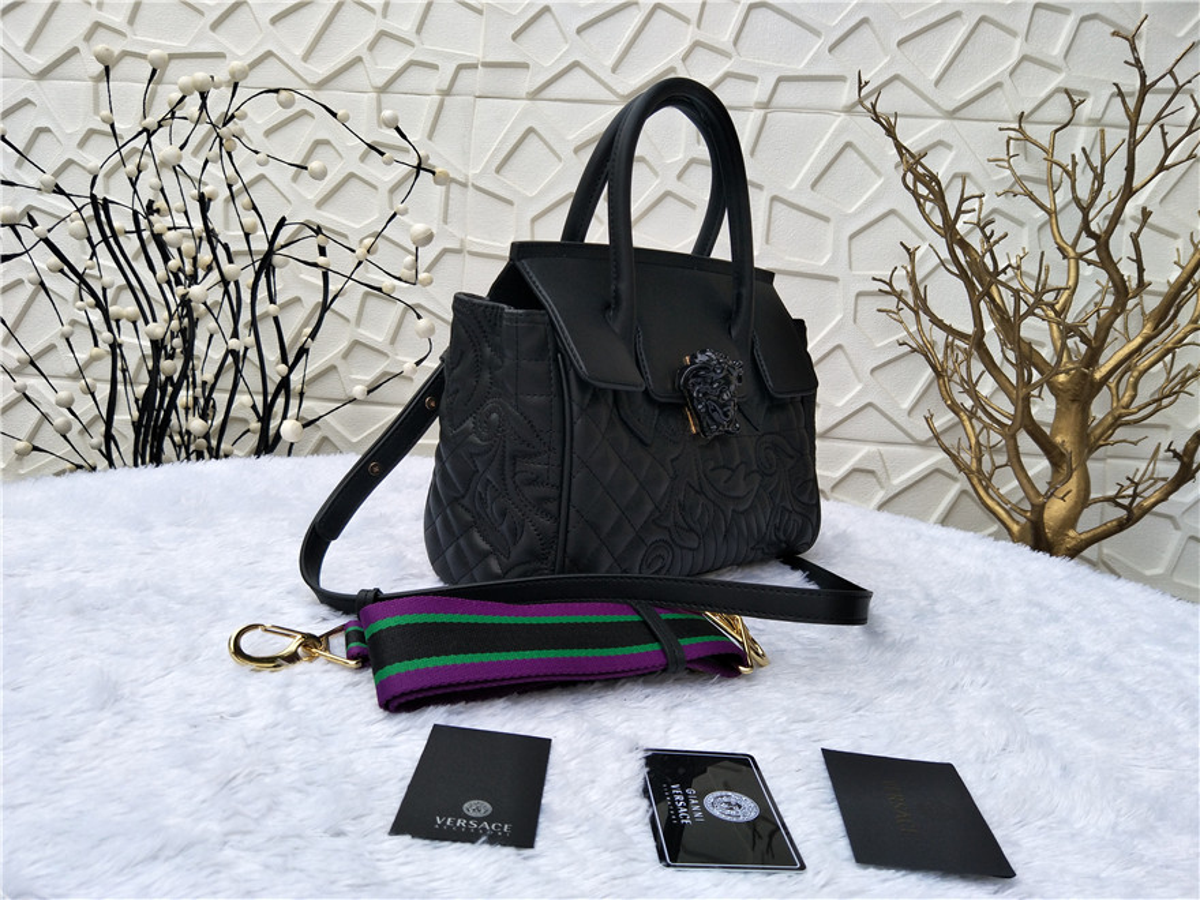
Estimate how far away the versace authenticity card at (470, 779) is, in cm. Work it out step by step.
Edge pixels: (408, 782), (542, 799)
Real size ≈ 5.8 cm
Size in pixels = sqrt((542 - 408)^2 + (799 - 782)^2) = 135 px
Focal length ≈ 830 px
Distance from the camera = focal length * real size / size in pixels = 830 * 5.8 / 135 = 35.7 cm
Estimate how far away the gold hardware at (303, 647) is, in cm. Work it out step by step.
Edge pixels: (232, 659), (360, 659)
Real size ≈ 7.0 cm
Size in pixels = 360 - 232 = 128 px
Distance from the camera = focal length * real size / size in pixels = 830 * 7.0 / 128 = 45.4 cm
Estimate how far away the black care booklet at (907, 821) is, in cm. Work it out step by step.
Edge pixels: (822, 750), (1013, 877)
Real size ≈ 10.0 cm
Size in pixels = sqrt((1013 - 822)^2 + (877 - 750)^2) = 229 px
Distance from the camera = focal length * real size / size in pixels = 830 * 10.0 / 229 = 36.2 cm
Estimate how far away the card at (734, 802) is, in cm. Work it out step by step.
Edge pixels: (644, 752), (804, 869)
Real size ≈ 8.4 cm
Size in pixels = sqrt((804 - 644)^2 + (869 - 752)^2) = 198 px
Distance from the camera = focal length * real size / size in pixels = 830 * 8.4 / 198 = 35.2 cm
